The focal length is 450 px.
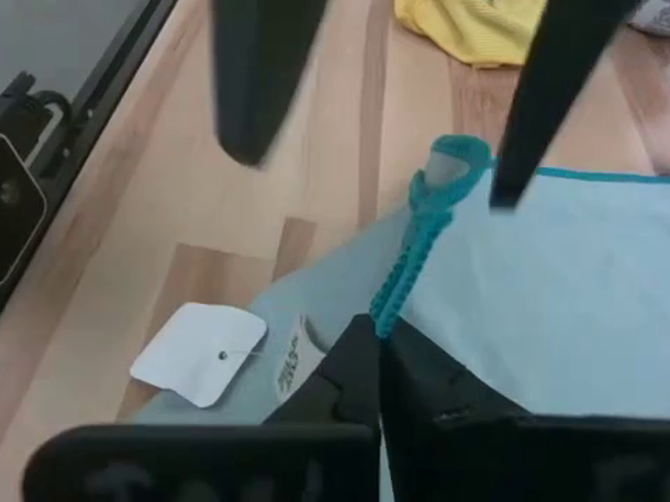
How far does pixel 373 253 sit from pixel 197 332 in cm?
8.6

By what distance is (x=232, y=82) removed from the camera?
0.231ft

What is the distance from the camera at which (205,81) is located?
0.258 m

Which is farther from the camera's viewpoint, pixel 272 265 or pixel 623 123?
pixel 623 123

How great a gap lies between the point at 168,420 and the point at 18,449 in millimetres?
47

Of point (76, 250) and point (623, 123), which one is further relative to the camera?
point (623, 123)

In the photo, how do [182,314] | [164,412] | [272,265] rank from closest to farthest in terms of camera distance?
[164,412] → [182,314] → [272,265]

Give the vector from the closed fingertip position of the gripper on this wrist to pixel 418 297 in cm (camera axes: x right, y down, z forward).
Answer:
(2.9, 0.2, 9.5)

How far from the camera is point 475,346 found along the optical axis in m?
0.197

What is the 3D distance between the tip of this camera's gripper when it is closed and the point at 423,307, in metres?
0.098

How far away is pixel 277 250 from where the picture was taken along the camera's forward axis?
0.674 ft

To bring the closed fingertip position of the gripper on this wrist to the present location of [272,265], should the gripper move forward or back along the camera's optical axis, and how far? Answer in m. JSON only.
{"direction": "forward", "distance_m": 0.091}

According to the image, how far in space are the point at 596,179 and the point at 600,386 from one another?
0.134 meters

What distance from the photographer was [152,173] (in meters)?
0.215

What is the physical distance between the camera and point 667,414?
197 mm

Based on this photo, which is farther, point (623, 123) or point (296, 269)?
point (623, 123)

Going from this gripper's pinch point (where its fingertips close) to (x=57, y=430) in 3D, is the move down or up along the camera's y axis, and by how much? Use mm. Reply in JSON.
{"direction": "down", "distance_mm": 42}

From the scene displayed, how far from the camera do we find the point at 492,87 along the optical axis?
30.5 centimetres

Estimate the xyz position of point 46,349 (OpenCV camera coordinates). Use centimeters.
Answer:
(-10.6, 3.6, 16.4)

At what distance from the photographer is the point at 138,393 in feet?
0.529

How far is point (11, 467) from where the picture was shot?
0.142 metres

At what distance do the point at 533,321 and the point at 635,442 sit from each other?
18.8cm

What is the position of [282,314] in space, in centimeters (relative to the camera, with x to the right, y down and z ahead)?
(-2.2, 2.6, 18.8)

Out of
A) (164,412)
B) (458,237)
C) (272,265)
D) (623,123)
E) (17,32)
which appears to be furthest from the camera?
(623,123)

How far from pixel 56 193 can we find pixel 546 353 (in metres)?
0.229

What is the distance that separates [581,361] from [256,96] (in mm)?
195

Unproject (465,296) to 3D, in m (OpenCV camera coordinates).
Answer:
(0.060, 0.021, 0.210)
